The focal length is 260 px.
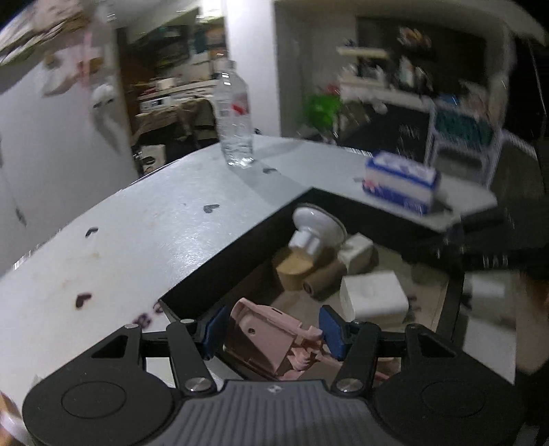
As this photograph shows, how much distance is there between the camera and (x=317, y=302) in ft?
0.767

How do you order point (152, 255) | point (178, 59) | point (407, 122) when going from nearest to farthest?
1. point (152, 255)
2. point (407, 122)
3. point (178, 59)

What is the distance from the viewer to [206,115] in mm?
1094

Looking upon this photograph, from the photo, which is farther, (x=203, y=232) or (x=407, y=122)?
(x=407, y=122)

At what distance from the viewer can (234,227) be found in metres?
0.340

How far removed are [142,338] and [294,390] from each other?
2.47 inches

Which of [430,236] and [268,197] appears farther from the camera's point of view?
[268,197]

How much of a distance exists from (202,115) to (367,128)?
99.6 centimetres

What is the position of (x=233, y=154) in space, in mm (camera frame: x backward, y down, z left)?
(-497, -196, 83)

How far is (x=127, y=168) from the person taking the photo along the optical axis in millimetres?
975

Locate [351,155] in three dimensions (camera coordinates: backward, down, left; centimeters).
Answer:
(-52.9, -21.3, -17.4)

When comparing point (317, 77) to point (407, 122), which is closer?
point (407, 122)

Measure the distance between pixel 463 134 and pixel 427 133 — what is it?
0.217 metres

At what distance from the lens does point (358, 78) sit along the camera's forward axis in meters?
1.254

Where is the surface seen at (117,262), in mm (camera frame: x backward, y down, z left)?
(-296, 16, 209)

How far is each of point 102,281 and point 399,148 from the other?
1.578 meters

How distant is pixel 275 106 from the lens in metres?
1.592

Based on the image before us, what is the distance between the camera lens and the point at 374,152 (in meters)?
1.466

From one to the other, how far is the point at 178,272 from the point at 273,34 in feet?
5.671

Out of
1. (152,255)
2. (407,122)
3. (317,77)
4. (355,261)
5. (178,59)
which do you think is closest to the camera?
(355,261)

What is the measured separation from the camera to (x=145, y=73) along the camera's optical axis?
237.3 centimetres

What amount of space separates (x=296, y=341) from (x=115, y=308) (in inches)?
8.47

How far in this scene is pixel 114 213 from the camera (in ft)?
1.321
